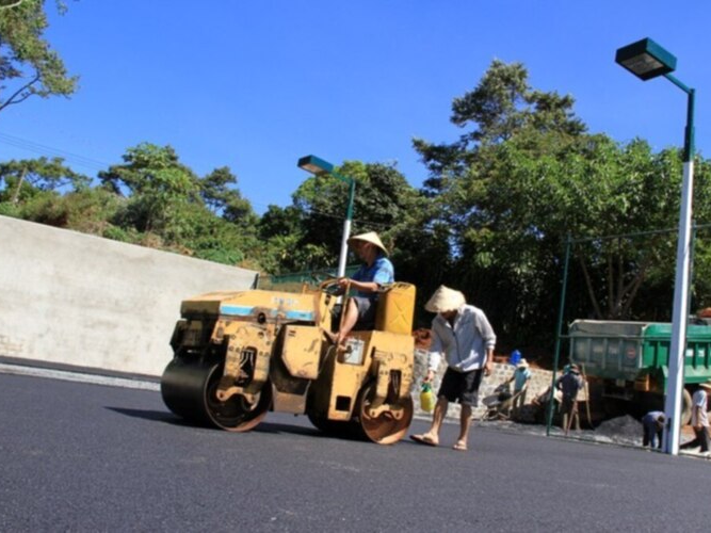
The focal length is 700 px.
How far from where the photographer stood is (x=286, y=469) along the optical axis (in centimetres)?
374

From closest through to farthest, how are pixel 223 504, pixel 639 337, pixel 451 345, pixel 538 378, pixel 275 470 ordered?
pixel 223 504
pixel 275 470
pixel 451 345
pixel 639 337
pixel 538 378

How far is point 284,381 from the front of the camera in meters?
5.27

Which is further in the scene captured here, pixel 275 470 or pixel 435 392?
pixel 435 392

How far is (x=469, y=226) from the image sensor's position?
25.8 meters

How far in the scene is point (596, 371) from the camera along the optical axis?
15454 mm

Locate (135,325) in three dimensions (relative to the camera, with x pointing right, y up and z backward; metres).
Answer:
(-5.16, -1.39, -16.50)

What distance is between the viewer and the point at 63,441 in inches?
148

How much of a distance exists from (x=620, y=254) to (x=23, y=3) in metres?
19.5

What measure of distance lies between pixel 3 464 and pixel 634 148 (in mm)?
21601

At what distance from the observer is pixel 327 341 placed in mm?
5584

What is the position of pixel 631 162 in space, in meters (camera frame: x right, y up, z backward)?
(8.39, 3.16, -21.00)

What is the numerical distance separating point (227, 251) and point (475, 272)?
9.19 m

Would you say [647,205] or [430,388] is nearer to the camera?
[430,388]

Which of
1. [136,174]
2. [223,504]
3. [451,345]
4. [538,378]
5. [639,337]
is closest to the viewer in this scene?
[223,504]

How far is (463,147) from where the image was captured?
35.5m

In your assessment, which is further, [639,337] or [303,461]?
[639,337]

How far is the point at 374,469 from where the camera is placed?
4.17 meters

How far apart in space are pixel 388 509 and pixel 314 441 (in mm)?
2165

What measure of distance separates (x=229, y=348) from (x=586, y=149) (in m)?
23.1

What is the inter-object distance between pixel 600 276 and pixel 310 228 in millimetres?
14315

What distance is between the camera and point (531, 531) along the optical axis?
3.00 meters

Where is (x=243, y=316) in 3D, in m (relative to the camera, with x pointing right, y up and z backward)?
(-0.82, -0.36, -5.11)
